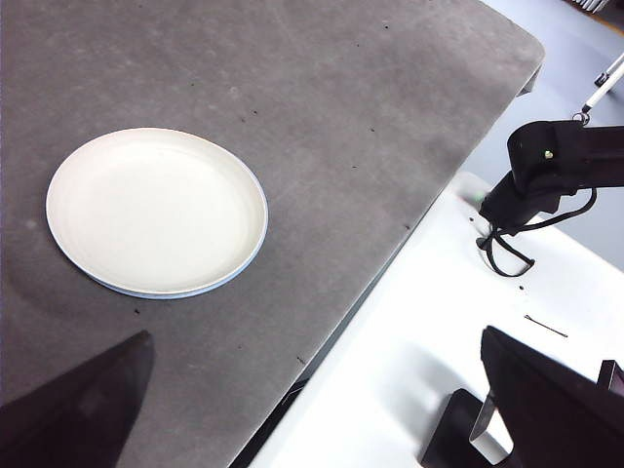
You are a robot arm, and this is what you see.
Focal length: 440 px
### Which is at less depth: the spot at (584, 103) or the spot at (446, 358)?
the spot at (446, 358)

### Which has the lower depth value, the white plate at pixel (157, 209) or the spot at (544, 264)?
the white plate at pixel (157, 209)

### Give me the depth of the spot at (125, 414). (in meters)
0.107m

### How far from the white plate at pixel (157, 209) is the spot at (584, 103)? (in meters)
2.365m

### In terms of depth, which comes first from the camera: the spot at (476, 272) or the spot at (278, 65)?
the spot at (476, 272)

